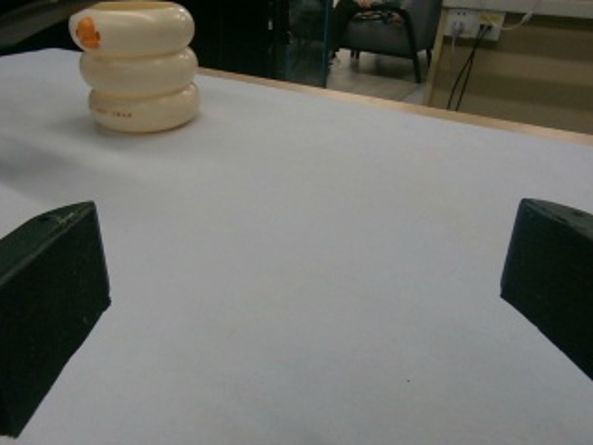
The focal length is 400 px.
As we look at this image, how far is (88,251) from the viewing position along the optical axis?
0.081 meters

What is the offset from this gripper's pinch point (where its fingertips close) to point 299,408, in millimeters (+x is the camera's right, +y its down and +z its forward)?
(-2, 61, 34)

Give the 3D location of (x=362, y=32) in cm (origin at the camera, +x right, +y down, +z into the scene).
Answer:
(51.5, -149.8, 319.2)

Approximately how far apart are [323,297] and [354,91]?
303.0 centimetres

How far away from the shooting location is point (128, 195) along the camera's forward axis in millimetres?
268

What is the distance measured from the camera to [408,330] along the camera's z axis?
18.0cm

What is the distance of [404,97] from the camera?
292.5 cm

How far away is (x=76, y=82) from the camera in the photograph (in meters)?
0.492

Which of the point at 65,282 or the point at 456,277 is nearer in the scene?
the point at 65,282

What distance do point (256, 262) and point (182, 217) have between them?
64 mm

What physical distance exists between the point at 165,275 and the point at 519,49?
1473mm

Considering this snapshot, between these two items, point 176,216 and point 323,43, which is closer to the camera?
point 176,216

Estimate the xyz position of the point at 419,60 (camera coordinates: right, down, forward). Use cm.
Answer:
(105.4, -139.3, 350.2)

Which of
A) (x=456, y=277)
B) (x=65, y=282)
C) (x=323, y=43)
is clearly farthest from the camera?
(x=323, y=43)

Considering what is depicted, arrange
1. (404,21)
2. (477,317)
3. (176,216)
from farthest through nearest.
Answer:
(404,21) > (176,216) > (477,317)

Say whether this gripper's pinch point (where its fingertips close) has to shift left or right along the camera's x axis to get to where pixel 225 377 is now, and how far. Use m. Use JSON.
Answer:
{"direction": "left", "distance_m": 0.031}

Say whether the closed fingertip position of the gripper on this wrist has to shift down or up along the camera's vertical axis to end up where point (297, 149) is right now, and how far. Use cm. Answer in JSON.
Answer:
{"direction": "up", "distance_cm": 6.8}

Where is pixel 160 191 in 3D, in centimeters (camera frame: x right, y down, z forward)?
(-9.4, -2.1, 27.4)

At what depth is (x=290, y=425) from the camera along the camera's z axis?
0.463ft

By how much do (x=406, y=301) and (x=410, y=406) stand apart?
2.18 inches

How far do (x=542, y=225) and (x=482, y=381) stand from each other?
99 millimetres

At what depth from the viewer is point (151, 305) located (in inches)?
7.31

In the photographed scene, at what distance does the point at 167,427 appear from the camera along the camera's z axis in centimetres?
13.8

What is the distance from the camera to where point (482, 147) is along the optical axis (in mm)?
359

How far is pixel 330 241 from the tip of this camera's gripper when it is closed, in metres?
0.121

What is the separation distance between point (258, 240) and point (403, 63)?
13.332 ft

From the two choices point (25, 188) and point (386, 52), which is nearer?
point (25, 188)
